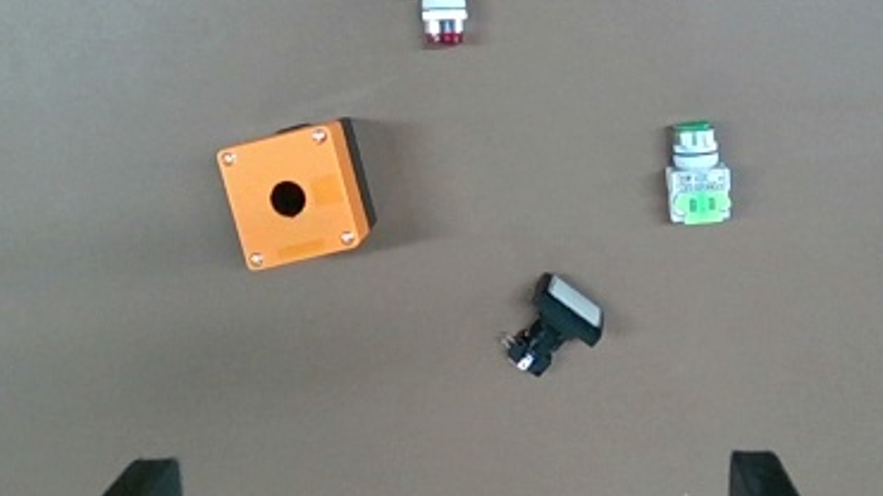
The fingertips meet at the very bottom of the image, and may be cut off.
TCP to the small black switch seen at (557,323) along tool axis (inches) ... 16.6
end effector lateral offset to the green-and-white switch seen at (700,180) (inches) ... right by 4.9
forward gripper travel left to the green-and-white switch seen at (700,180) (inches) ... 16.6
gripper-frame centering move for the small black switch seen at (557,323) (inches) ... right by 1.3, down by 4.0
